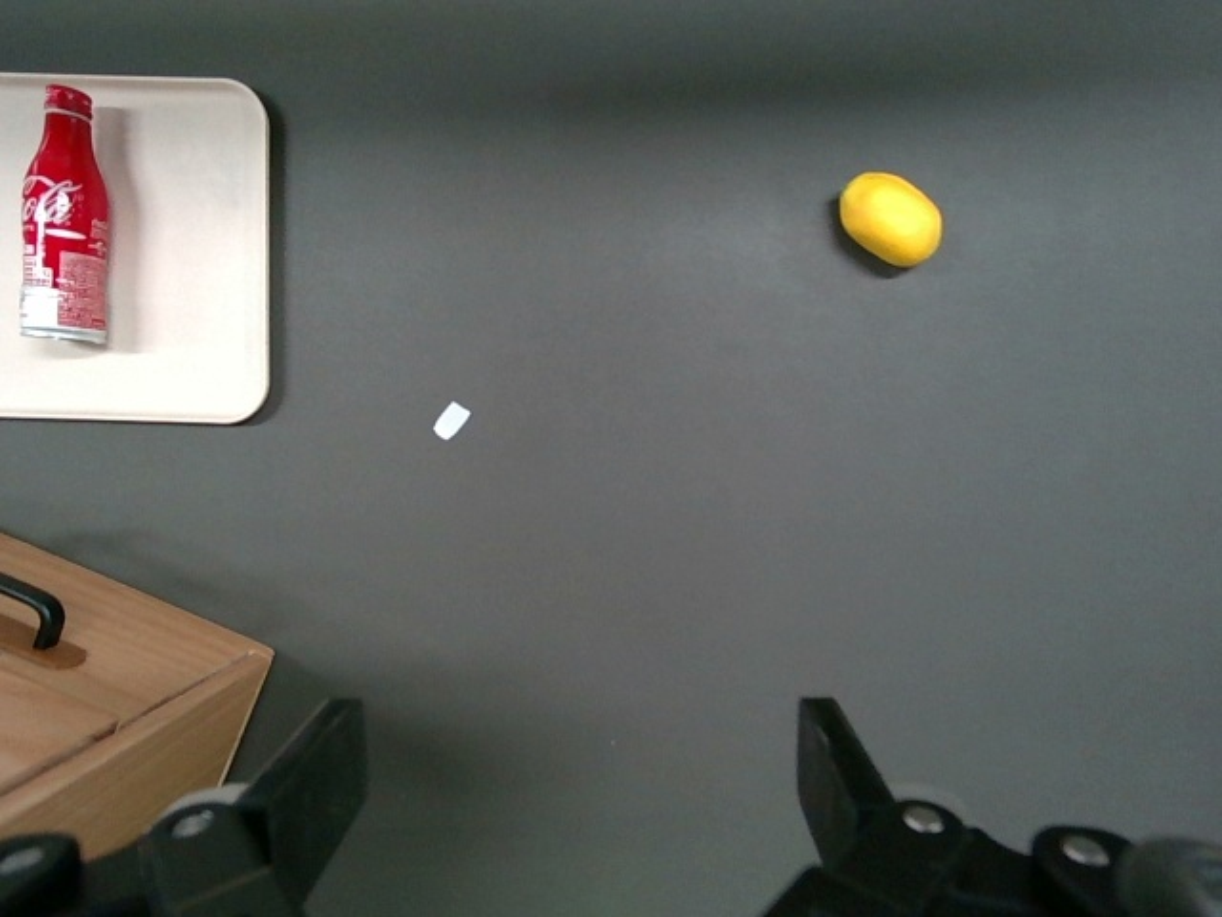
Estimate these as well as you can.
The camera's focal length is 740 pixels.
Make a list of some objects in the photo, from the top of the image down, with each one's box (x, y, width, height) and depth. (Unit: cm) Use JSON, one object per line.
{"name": "white tray", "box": [0, 75, 269, 349], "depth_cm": 58.1}
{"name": "red coca-cola bottle", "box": [21, 84, 88, 260], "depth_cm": 53.7}
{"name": "yellow lemon", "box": [840, 172, 101, 95], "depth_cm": 54.0}
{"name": "small white object", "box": [433, 401, 39, 38], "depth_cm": 59.2}
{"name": "wooden box", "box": [0, 535, 273, 323], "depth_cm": 46.6}

